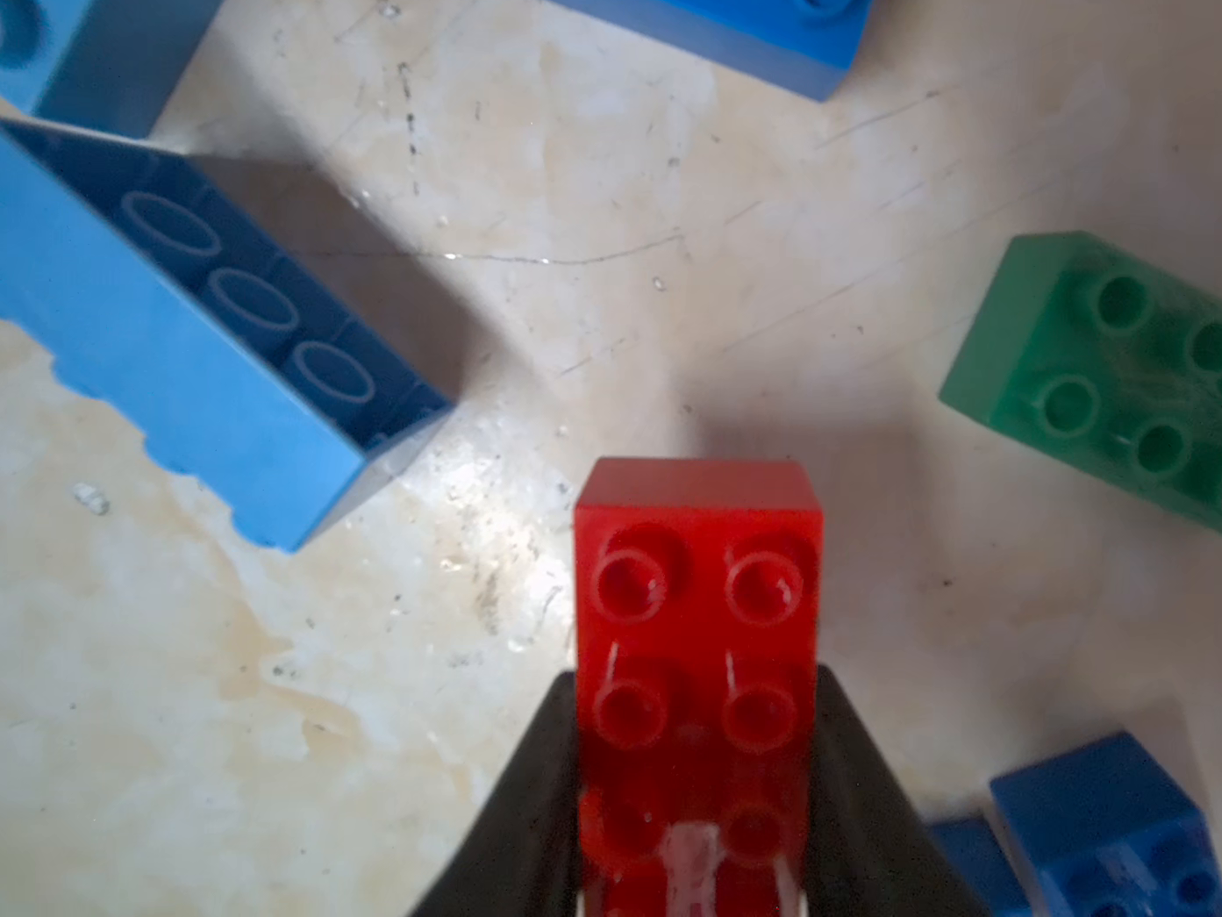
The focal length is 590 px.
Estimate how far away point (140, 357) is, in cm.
8.1
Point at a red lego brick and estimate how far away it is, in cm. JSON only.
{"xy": [695, 534], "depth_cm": 7.6}
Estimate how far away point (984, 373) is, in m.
0.099
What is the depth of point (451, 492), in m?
0.116
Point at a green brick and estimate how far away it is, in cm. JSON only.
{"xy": [1111, 366], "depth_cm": 9.2}
